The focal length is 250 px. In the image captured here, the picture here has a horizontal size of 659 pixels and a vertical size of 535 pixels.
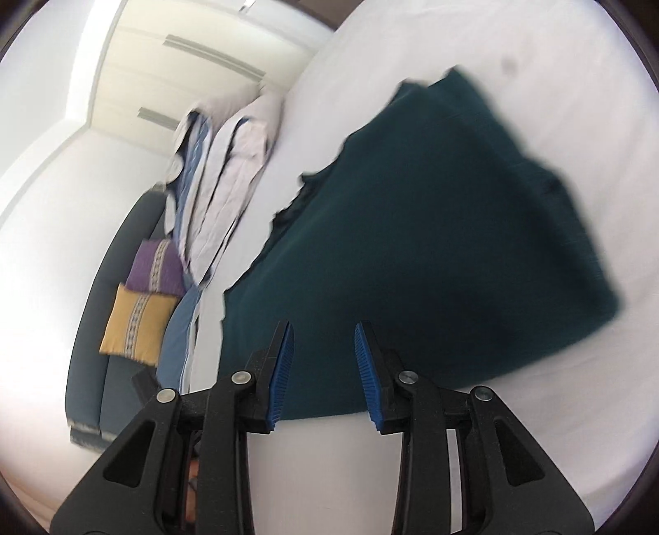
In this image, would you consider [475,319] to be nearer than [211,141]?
Yes

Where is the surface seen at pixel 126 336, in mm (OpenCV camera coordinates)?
(-1033, 380, 1014)

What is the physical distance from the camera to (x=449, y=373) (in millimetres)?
116

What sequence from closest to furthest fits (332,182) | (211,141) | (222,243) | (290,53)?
1. (332,182)
2. (211,141)
3. (222,243)
4. (290,53)

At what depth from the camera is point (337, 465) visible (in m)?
0.14

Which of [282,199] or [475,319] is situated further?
[282,199]

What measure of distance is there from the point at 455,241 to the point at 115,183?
264.4 cm

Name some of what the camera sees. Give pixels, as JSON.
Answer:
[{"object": "grey sofa", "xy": [88, 329]}]

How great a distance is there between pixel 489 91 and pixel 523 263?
5.42 inches

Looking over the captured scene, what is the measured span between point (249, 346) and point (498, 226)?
0.31 m

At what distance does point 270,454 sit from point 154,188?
7.420 feet

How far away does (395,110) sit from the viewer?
7.70 inches

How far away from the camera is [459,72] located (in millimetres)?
154

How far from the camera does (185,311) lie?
1007 mm

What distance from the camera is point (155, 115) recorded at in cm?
181.2

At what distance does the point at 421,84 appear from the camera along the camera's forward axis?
20.5cm

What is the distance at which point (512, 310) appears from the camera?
0.312ft

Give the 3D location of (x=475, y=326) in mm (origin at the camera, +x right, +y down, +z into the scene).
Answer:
(79, 32, 111)
